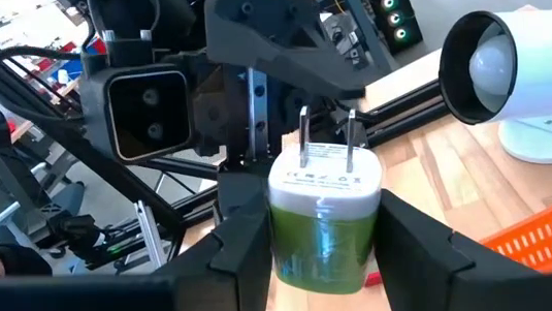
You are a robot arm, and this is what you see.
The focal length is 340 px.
1. Depth reading at the spot at [416, 143]?
About 49.1 centimeters
2. Depth estimate for the green-and-white plug block near [324, 215], please.
About 8.3 centimeters
3. Length of the straight line joining the green-and-white plug block near [324, 215] and the spot at [150, 196]?
About 61.9 centimeters
4. 10 centimeters — is the spot at [478, 251] closer than that to the camera? Write 1 for yes and 0 for no.
1
5. What is the direct line distance between the spot at [163, 248] and the spot at [235, 129]?
About 55.5 centimeters
